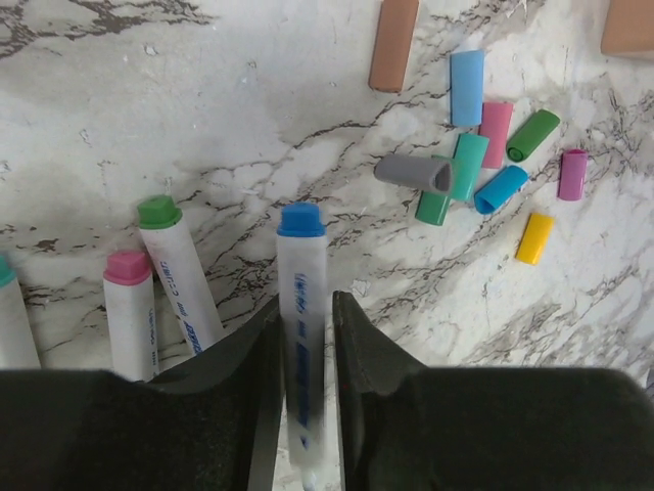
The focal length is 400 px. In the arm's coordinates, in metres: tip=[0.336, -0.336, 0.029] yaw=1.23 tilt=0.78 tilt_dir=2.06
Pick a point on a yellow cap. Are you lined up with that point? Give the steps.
Yellow cap: pixel (539, 227)
Spot straight below the gripper: (293, 288)
Offset right in the image ≈ 0.163 m
Offset up in the image ≈ 0.002 m
Image right, in the arm's axes = (cos(yaw), sin(yaw)) = (cos(1.23), sin(1.23)) = (0.334, 0.942)
Image up, in the arm's axes = (-sin(yaw), cos(yaw)) = (-0.942, 0.334)
Move = offset right × image right + offset up × image up = 0.163 × (0.334, 0.942) + 0.002 × (-0.942, 0.334) = (0.053, 0.154) m
Target = tip + move = (0.336, -0.336) + (0.053, 0.154) = (0.389, -0.182) m
Distance to move = √(0.053² + 0.154²) = 0.163 m
Lined up (within 0.02 m)? 0.163 ≥ 0.02, so no
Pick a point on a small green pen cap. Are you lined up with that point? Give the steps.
Small green pen cap: pixel (544, 122)
Spot straight below the gripper: (293, 288)
Offset right in the image ≈ 0.144 m
Offset up in the image ≈ 0.063 m
Image right, in the arm's axes = (cos(yaw), sin(yaw)) = (cos(1.23), sin(1.23)) = (0.334, 0.942)
Image up, in the arm's axes = (-sin(yaw), cos(yaw)) = (-0.942, 0.334)
Move = offset right × image right + offset up × image up = 0.144 × (0.334, 0.942) + 0.063 × (-0.942, 0.334) = (-0.011, 0.157) m
Target = tip + move = (0.336, -0.336) + (-0.011, 0.157) = (0.325, -0.179) m
Distance to move = √((-0.011)² + 0.157²) = 0.157 m
Lined up (within 0.02 m)? 0.157 ≥ 0.02, so no
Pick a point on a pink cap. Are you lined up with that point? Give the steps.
Pink cap: pixel (496, 115)
Spot straight below the gripper: (293, 288)
Offset right in the image ≈ 0.104 m
Offset up in the image ≈ 0.066 m
Image right, in the arm's axes = (cos(yaw), sin(yaw)) = (cos(1.23), sin(1.23)) = (0.334, 0.942)
Image up, in the arm's axes = (-sin(yaw), cos(yaw)) = (-0.942, 0.334)
Move = offset right × image right + offset up × image up = 0.104 × (0.334, 0.942) + 0.066 × (-0.942, 0.334) = (-0.027, 0.120) m
Target = tip + move = (0.336, -0.336) + (-0.027, 0.120) = (0.309, -0.216) m
Distance to move = √((-0.027)² + 0.120²) = 0.123 m
Lined up (within 0.02 m)? 0.123 ≥ 0.02, so no
